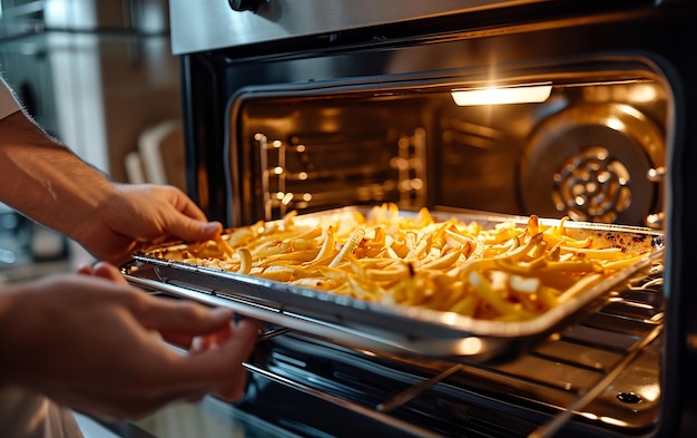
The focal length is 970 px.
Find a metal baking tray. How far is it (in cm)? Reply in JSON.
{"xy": [380, 314], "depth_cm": 79.3}
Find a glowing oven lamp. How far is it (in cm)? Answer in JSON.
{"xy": [502, 95], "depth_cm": 101.0}
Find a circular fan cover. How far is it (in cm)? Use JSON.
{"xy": [592, 165], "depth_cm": 128.2}
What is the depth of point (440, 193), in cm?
155.0
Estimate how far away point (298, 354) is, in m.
1.12
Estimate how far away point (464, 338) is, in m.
0.77
